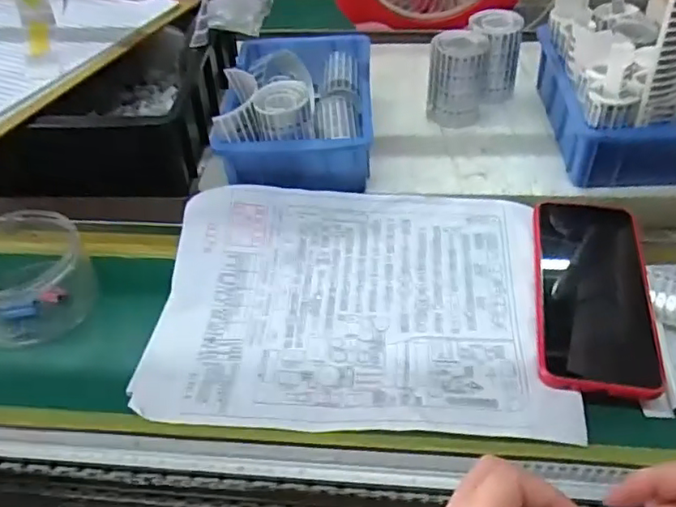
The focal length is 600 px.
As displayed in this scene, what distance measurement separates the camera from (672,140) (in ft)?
1.540

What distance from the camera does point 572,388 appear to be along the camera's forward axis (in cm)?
38.5

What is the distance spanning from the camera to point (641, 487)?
0.888 feet

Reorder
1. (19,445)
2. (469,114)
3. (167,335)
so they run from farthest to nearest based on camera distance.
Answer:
(469,114)
(167,335)
(19,445)

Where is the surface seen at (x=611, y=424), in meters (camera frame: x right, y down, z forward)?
(0.174, 0.109, 0.381)

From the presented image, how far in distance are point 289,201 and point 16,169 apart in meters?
0.245

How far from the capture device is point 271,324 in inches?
17.47

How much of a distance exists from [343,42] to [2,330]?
41.0 cm

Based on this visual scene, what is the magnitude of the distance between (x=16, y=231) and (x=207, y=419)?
244mm

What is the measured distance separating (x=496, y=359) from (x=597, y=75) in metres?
0.245

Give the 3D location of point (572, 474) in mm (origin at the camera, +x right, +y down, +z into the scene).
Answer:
(139, 131, 354)

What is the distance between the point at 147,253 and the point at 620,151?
40.8 cm

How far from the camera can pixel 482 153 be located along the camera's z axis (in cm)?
54.9

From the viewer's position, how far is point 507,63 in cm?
58.9

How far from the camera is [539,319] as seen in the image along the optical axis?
0.414m

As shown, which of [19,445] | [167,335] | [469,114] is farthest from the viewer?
[469,114]

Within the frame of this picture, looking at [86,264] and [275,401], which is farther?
[86,264]

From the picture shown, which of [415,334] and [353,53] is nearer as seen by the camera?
[415,334]

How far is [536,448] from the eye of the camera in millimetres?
365

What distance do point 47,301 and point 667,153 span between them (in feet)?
1.654

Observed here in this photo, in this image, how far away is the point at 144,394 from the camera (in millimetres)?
404

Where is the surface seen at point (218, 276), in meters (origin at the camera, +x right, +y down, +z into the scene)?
(-0.095, 0.018, 0.474)

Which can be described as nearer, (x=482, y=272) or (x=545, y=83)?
(x=482, y=272)
